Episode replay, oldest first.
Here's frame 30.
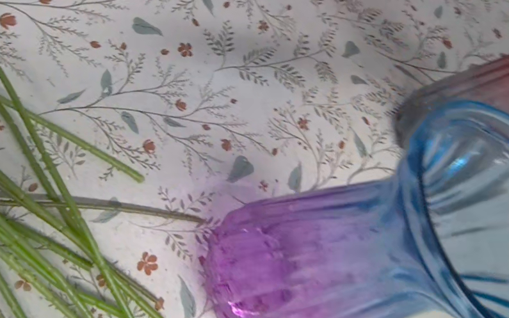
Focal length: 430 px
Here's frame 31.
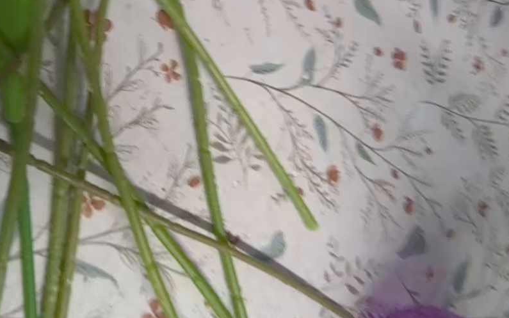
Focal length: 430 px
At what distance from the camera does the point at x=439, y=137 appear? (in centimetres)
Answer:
Approx. 37.3 cm
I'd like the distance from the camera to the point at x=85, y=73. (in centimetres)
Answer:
Approx. 18.9 cm
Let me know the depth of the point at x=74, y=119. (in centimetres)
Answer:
Approx. 17.2 cm
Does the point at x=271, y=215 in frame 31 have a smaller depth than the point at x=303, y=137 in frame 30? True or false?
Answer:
True
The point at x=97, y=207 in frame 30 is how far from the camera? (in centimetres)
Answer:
Approx. 33.2 cm
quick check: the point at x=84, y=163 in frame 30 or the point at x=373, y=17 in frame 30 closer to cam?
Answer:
The point at x=84, y=163 in frame 30
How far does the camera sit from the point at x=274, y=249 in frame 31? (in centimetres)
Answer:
Approx. 26.2 cm
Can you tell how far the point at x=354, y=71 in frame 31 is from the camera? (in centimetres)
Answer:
Approx. 31.3 cm
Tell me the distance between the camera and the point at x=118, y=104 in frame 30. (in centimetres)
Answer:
Approx. 36.9 cm
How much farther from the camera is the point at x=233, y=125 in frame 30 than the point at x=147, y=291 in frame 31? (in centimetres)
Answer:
21.5 cm
